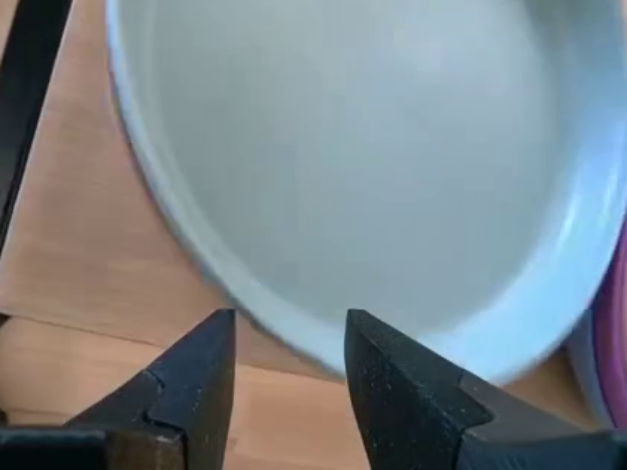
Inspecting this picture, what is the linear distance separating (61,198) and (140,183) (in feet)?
0.085

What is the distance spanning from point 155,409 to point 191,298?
0.112 m

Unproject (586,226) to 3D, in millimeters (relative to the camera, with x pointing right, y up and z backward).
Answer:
(99, 3, -191)

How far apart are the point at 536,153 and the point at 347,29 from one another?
8.9cm

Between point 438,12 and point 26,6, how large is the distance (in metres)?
0.144

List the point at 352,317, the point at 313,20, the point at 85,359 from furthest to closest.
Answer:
1. the point at 85,359
2. the point at 313,20
3. the point at 352,317

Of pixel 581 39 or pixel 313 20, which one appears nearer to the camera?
pixel 313 20

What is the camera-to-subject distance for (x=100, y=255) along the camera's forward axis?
155mm

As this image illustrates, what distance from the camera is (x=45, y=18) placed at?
116 millimetres

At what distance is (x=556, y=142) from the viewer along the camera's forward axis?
202 mm

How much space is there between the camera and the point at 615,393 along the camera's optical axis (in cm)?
18.9

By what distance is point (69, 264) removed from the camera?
0.151 meters

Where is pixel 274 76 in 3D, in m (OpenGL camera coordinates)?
(-0.014, 0.054, -0.165)

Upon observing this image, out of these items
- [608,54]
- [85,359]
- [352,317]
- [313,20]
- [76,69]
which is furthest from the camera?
[85,359]

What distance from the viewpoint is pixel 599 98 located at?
19.6cm

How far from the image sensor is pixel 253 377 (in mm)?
335

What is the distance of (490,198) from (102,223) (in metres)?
0.145

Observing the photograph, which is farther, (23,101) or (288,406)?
(288,406)

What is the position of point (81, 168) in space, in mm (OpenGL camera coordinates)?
(-76, 22, -150)

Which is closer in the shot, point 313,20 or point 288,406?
point 313,20

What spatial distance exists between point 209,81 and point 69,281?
0.264 feet

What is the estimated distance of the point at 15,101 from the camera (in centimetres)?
11.5

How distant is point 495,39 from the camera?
0.198 m
